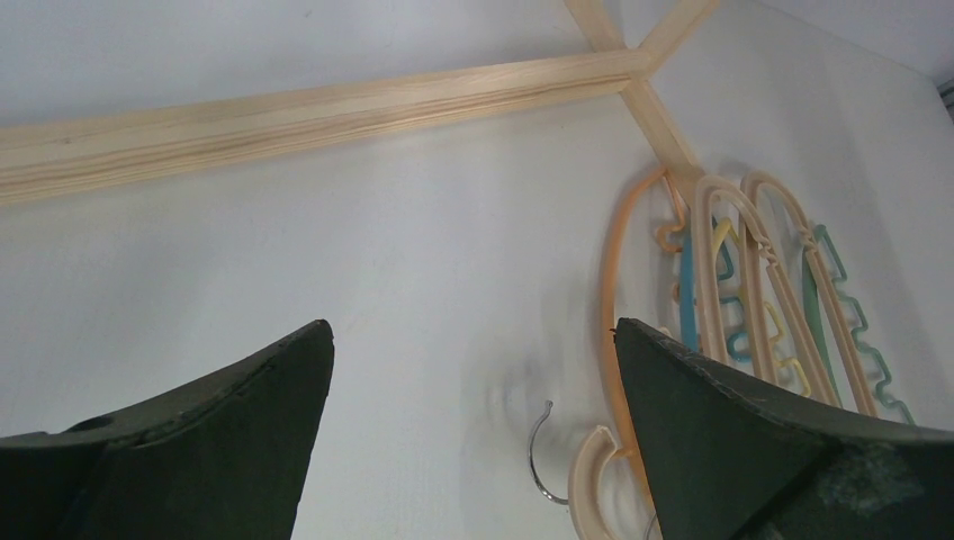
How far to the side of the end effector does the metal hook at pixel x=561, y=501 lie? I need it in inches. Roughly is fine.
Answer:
Right by 2 in.
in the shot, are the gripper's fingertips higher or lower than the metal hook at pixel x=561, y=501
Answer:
Higher.
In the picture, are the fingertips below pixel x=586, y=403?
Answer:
No.
